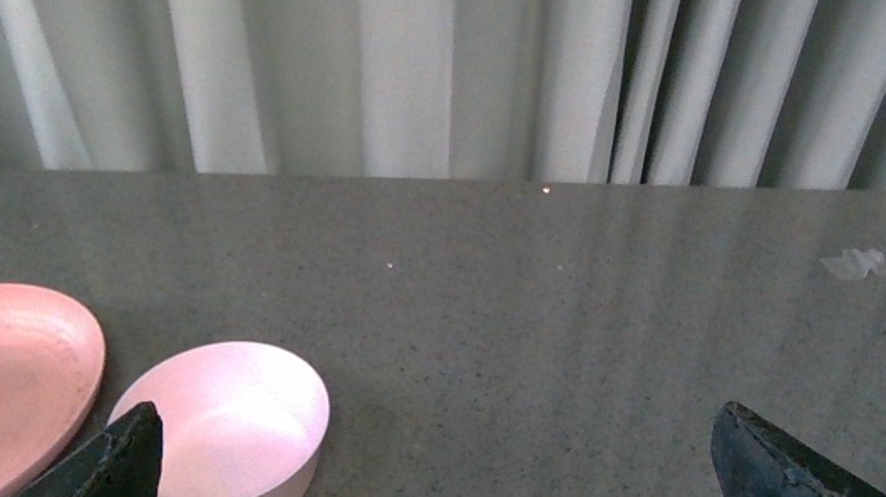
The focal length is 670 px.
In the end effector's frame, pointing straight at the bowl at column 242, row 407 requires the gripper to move down.
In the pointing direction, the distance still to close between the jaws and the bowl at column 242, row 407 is 25.4 cm.
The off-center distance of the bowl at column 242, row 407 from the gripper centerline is 10.0 cm left.
